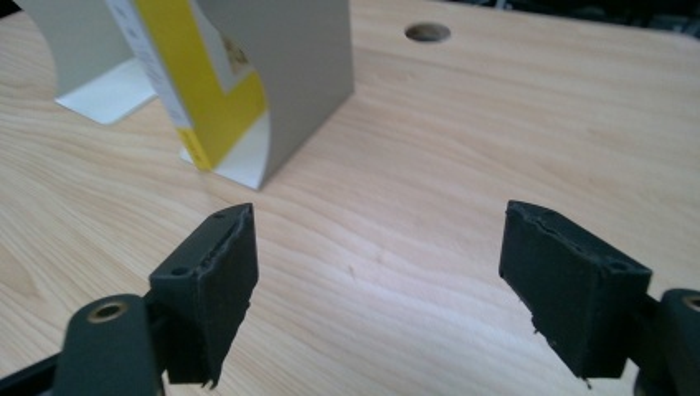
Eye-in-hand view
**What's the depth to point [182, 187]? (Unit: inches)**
10.1 inches

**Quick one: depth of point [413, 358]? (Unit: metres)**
0.173 metres

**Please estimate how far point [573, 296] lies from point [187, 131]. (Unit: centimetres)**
23.5 centimetres

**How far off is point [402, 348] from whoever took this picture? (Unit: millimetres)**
177 millimetres

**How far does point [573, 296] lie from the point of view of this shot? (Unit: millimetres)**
72 millimetres

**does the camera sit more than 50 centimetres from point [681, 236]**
no

